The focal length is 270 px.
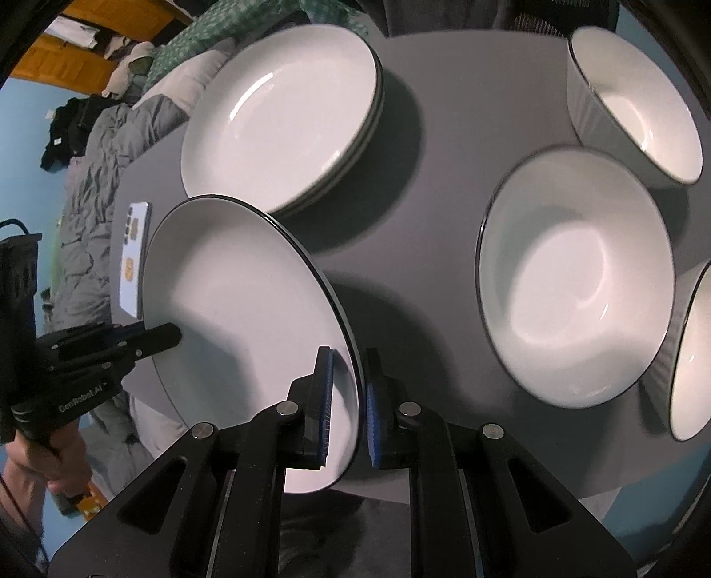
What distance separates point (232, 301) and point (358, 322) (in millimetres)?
80

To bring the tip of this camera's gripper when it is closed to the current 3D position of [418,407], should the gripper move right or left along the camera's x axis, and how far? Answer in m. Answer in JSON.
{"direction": "right", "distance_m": 0.021}

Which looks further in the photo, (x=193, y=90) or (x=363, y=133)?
(x=193, y=90)

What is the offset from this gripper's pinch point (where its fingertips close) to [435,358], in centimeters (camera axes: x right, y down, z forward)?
(5.5, 0.7, 2.9)

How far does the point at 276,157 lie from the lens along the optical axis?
182mm

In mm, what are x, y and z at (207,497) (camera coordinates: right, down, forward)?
(-34, 52, 46)

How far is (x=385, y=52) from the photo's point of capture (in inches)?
6.22

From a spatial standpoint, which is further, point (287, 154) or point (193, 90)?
point (193, 90)

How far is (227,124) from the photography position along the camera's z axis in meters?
0.192

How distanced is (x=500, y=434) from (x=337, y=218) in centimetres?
15.5

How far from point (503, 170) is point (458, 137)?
0.116 ft

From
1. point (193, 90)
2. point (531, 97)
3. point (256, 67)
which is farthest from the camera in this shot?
point (193, 90)

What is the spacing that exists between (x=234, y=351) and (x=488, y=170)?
7.61 inches

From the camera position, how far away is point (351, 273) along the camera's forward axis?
17.7 cm

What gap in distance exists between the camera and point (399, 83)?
15.6 centimetres

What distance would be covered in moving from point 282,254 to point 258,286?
0.027m

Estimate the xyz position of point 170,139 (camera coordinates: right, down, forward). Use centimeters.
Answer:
(-22.6, -19.2, 26.5)

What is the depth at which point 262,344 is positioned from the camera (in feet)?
0.487

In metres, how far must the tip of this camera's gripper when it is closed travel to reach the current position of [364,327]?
0.048

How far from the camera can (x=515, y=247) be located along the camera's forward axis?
0.414 ft

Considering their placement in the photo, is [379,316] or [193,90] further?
[193,90]

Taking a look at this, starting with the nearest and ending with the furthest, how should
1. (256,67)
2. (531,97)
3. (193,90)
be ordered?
(531,97) → (256,67) → (193,90)

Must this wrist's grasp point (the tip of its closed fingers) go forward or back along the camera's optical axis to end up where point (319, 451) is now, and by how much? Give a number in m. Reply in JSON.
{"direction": "back", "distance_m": 0.065}

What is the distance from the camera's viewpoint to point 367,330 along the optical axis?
174 millimetres

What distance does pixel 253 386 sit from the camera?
0.156 meters

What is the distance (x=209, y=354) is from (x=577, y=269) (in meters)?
0.235

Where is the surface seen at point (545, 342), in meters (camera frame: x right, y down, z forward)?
(0.111, 0.031, 0.119)
